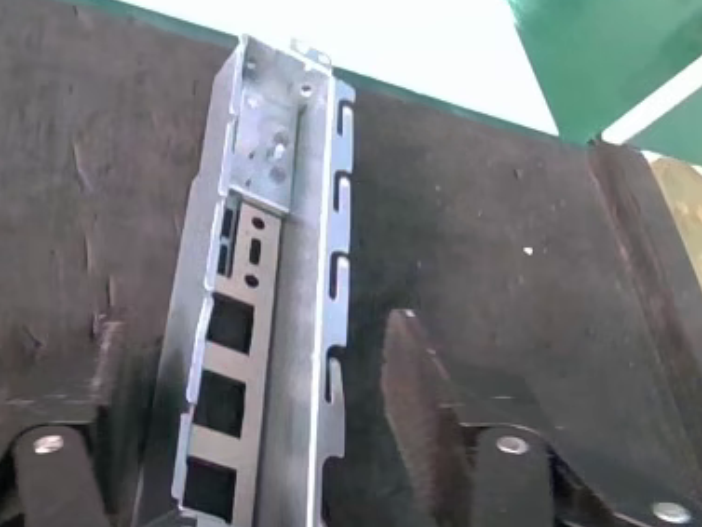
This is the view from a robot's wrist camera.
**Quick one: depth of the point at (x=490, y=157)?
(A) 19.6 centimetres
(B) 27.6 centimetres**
B

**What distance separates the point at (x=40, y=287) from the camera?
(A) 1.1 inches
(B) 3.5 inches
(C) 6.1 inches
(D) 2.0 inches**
C

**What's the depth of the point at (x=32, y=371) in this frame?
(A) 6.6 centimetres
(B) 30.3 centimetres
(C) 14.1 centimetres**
C

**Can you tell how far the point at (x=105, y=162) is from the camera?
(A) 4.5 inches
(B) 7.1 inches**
B

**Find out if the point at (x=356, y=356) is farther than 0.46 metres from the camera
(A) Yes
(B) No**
B

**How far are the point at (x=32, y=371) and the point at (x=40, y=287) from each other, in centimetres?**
2.1 centimetres

